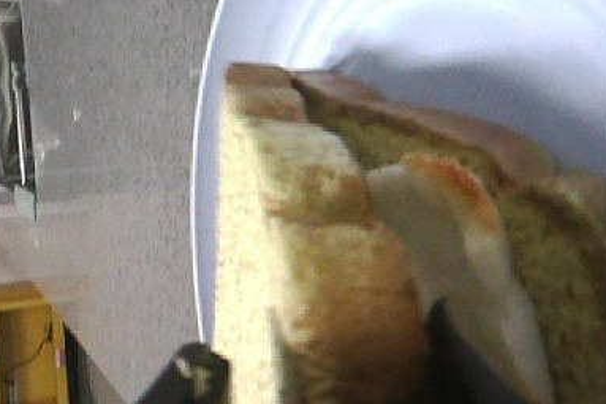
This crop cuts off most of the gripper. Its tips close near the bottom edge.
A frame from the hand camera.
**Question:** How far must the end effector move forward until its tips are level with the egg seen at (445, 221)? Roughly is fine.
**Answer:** Still 25 millimetres.

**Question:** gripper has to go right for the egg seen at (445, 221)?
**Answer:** Yes.

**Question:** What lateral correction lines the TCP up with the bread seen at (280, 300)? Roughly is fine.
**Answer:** Around 6 millimetres left.

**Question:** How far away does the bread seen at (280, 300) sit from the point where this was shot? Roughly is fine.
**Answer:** 106 millimetres from the camera.

